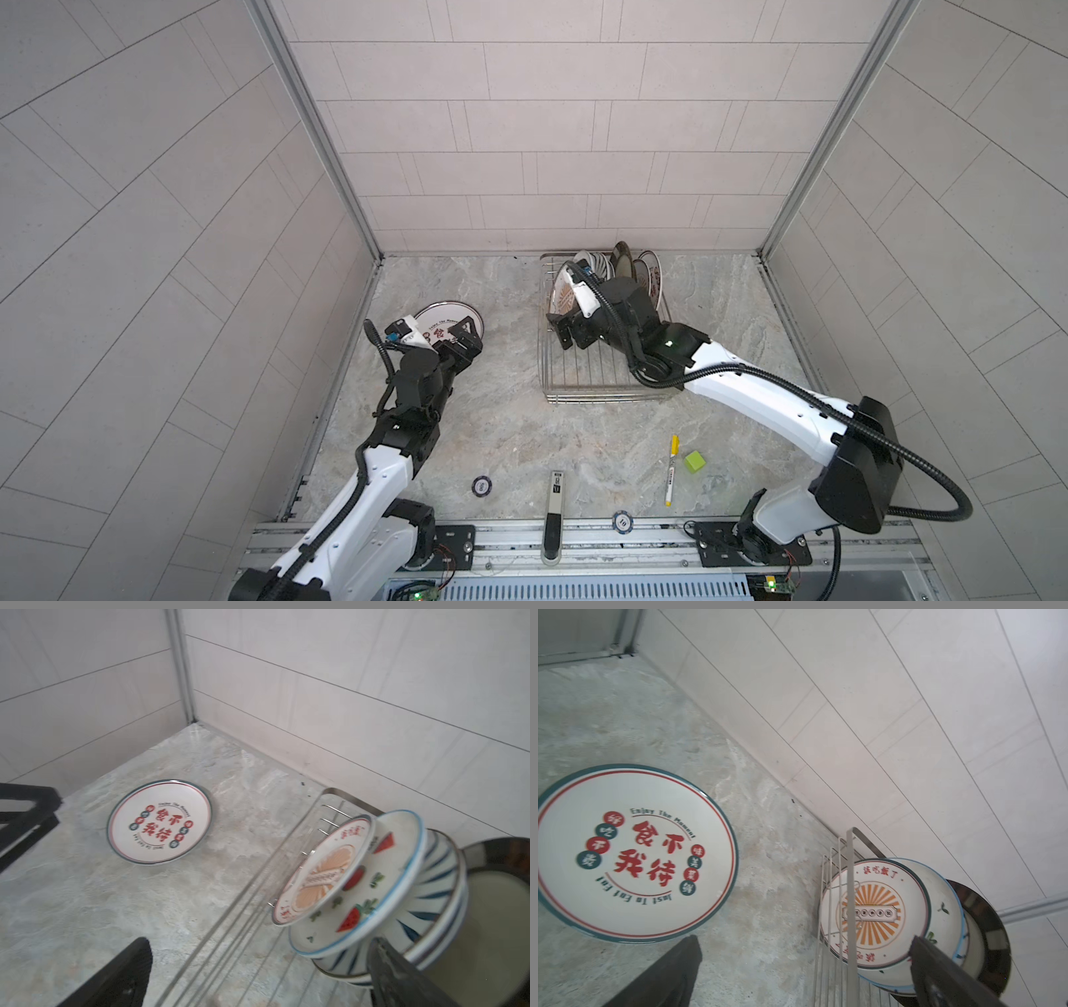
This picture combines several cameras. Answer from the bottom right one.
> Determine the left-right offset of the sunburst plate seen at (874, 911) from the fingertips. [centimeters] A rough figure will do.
right by 12 centimeters
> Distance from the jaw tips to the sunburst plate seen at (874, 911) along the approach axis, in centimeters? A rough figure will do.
approx. 20 centimeters
